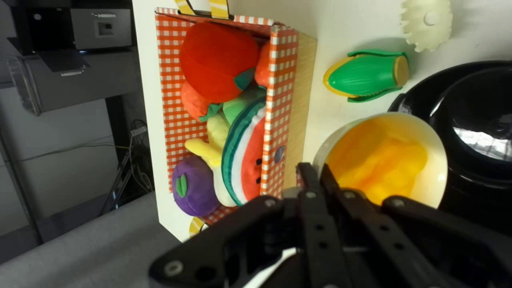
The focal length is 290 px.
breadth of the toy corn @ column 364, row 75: 2 in
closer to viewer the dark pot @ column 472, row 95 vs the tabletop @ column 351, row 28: the dark pot
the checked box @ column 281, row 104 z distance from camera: 11 in
